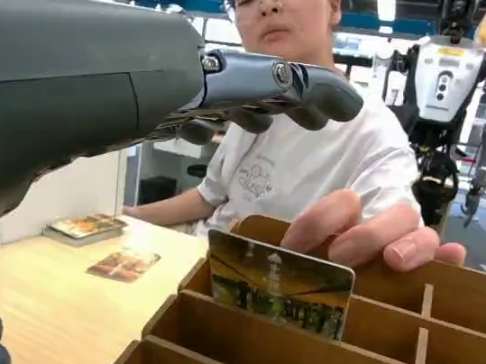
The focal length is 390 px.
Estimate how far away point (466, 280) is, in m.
0.167
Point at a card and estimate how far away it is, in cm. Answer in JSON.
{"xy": [282, 284], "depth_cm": 13.3}
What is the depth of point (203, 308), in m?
0.152
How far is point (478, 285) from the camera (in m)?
0.166
